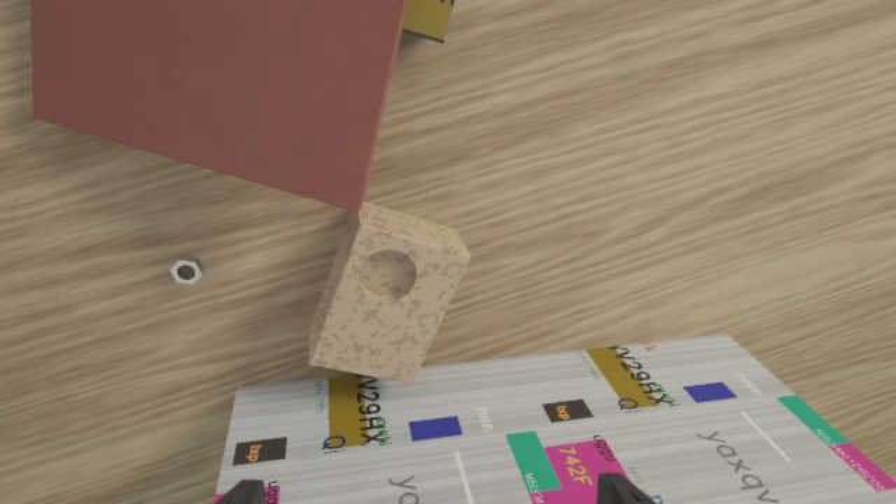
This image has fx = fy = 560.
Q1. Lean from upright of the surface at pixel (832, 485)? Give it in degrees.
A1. ~0°.

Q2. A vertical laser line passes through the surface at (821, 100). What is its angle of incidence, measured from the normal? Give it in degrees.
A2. ~0°.

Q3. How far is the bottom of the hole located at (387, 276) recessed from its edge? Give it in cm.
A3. ~0.5 cm.

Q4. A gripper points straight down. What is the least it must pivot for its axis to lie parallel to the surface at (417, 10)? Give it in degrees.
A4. ~90°.

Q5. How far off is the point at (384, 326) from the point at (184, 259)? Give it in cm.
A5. ~7.9 cm.

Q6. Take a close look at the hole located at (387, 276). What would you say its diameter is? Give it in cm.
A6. ~2.2 cm.

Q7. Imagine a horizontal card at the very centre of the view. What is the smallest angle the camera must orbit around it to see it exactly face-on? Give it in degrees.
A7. ~29°.

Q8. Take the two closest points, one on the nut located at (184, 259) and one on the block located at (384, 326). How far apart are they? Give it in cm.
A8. ~4.7 cm.

